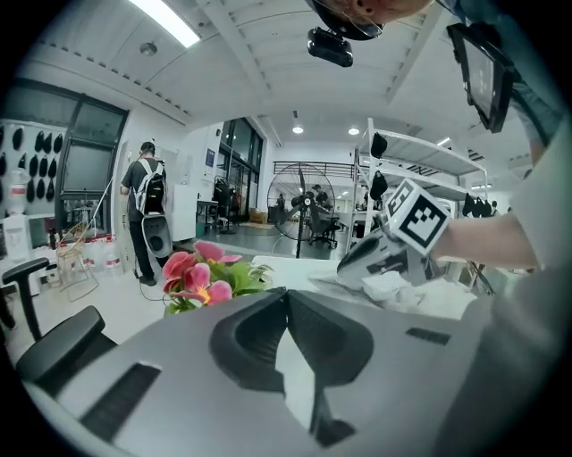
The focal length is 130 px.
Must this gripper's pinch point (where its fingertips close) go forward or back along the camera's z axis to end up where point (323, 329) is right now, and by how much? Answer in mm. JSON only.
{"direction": "back", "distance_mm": 46}

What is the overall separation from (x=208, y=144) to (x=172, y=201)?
6.444 ft

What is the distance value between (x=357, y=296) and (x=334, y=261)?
0.27 metres

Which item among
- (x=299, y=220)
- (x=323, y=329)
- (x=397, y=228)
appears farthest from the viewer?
(x=299, y=220)

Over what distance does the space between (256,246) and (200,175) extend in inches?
89.86

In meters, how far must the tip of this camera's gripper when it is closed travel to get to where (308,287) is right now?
0.27

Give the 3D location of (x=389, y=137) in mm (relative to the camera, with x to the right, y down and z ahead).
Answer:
(1075, -923, 1047)

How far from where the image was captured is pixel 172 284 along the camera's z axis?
0.348 feet

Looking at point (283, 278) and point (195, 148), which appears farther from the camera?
point (195, 148)

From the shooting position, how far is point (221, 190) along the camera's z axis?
11.198 ft

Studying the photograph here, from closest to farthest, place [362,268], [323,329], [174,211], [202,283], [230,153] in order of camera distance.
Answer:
[323,329] < [202,283] < [362,268] < [174,211] < [230,153]

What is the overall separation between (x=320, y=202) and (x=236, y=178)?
4405mm

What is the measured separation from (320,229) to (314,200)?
0.33m

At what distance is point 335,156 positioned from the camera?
6404 millimetres

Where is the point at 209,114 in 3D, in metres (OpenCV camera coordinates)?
(-1.495, -2.186, 1.996)

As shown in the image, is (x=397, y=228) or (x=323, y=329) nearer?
(x=323, y=329)

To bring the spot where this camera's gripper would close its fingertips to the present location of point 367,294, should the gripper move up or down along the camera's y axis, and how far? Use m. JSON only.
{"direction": "down", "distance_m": 0.134}

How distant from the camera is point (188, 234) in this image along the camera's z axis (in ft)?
7.40

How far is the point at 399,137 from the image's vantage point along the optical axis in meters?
0.99

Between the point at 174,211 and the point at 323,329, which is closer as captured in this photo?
the point at 323,329

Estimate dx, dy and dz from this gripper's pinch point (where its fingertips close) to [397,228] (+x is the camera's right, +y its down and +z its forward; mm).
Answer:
(127, -49, 26)

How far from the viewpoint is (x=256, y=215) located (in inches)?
228.77

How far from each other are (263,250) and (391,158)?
95.74 inches

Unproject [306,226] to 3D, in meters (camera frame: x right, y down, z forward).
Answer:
(0.214, 0.008, 1.409)

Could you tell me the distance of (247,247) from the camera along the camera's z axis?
7.265ft

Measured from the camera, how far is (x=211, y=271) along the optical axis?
4.82 inches

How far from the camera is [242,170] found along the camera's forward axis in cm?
519.8
